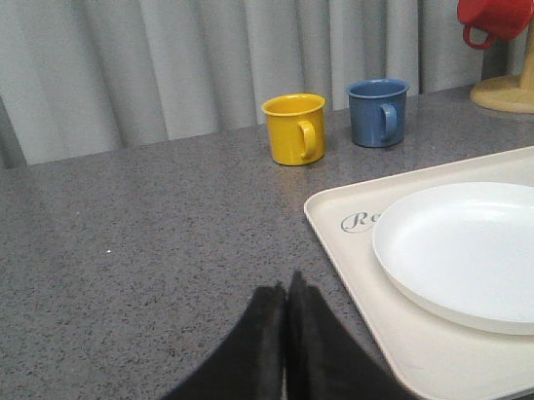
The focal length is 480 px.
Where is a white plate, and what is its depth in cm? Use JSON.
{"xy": [495, 257], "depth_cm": 38.3}
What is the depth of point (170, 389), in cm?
30.5
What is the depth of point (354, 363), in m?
0.083
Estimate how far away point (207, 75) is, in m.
0.697
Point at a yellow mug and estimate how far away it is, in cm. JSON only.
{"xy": [286, 116], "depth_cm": 55.6}
